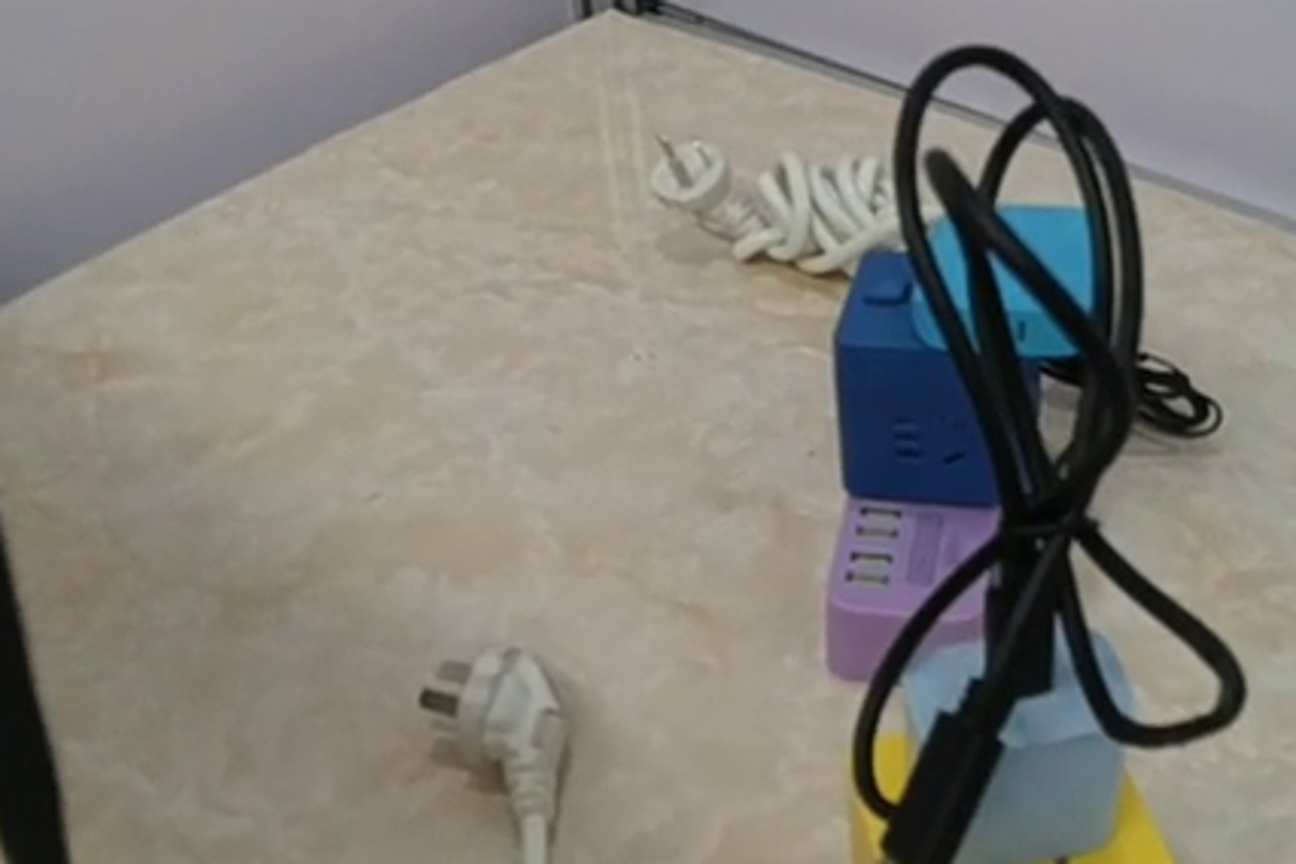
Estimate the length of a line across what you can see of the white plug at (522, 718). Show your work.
True size ≈ 2.8 cm
Endpoints: (482, 756), (551, 692)
Size in the image = √((551 - 482)² + (756 - 692)²) = 94 px
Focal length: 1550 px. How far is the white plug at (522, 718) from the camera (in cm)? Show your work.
Depth = focal length × true size / size in the image = 1550 × 2.8 / 94 = 46.2 cm
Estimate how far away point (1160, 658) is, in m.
0.475
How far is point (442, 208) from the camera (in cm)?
73.9
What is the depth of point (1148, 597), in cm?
25.3
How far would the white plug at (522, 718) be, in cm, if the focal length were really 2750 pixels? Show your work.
Depth = focal length × true size / size in the image = 2750 × 2.8 / 94 = 81.9 cm
